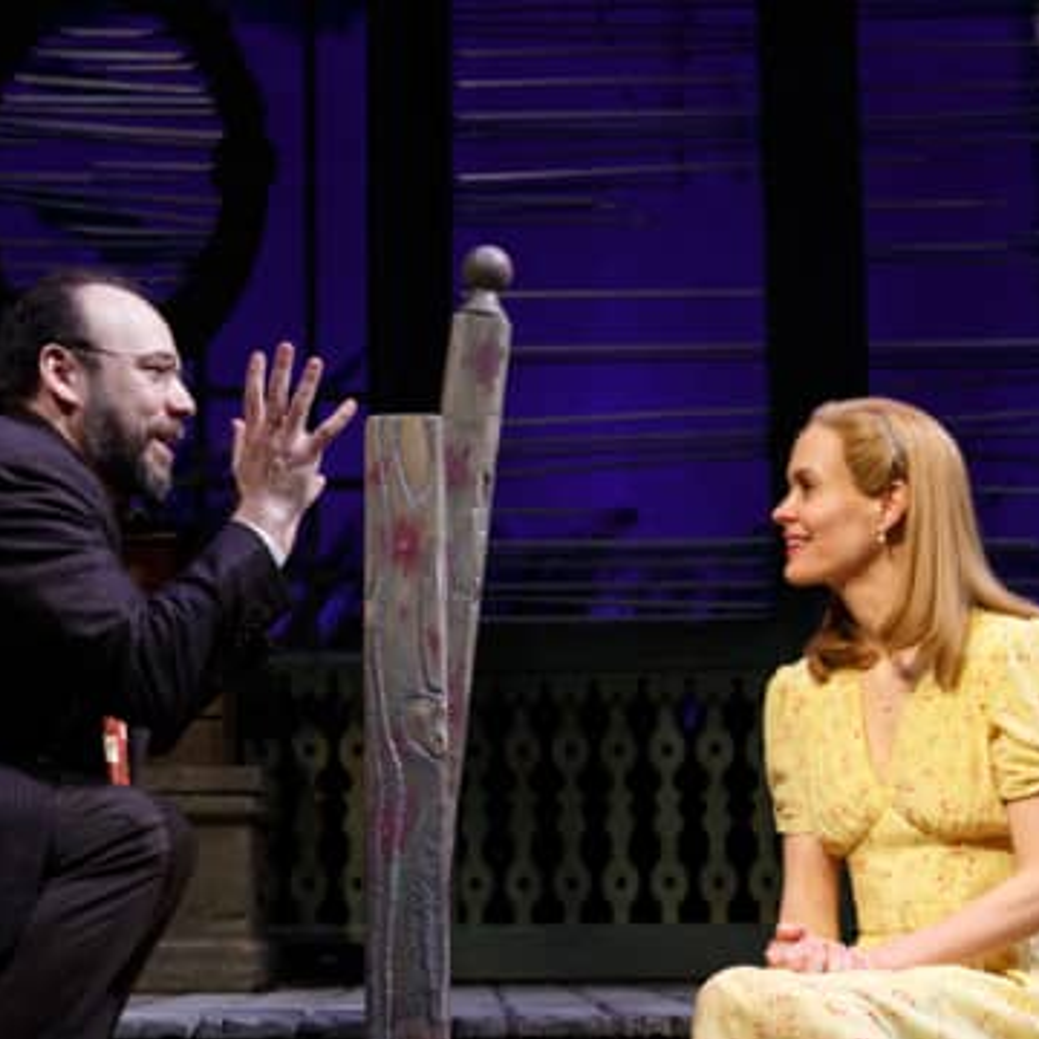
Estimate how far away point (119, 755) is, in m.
3.694
